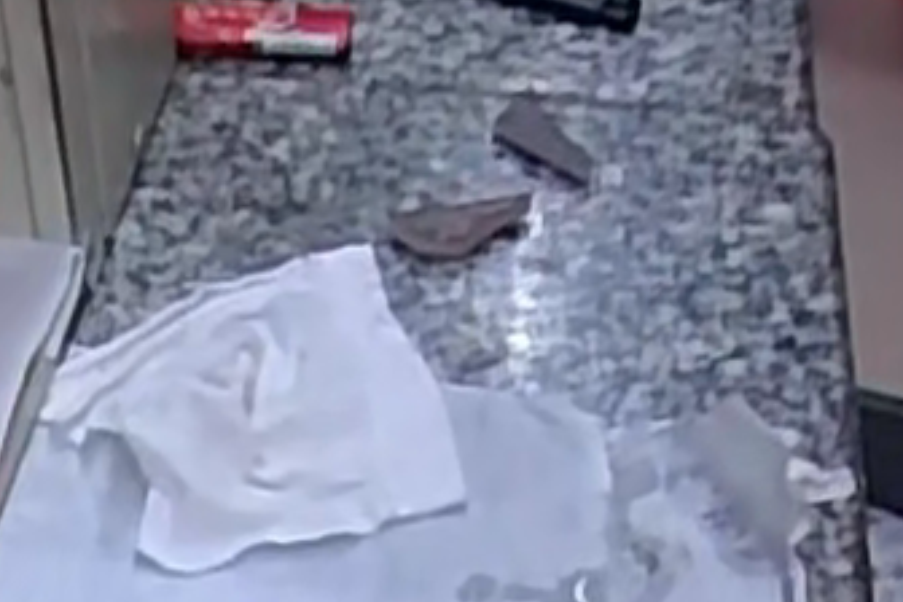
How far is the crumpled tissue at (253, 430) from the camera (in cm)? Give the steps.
Endpoints: (50, 428), (395, 318)
Actual span ≈ 8.6 cm
Apparent span = sqrt((395 - 50)^2 + (428 - 318)^2) = 362 px
Focal length ≈ 1900 px
Distance = focal length * actual span / apparent span = 1900 * 8.6 / 362 = 45.1 cm
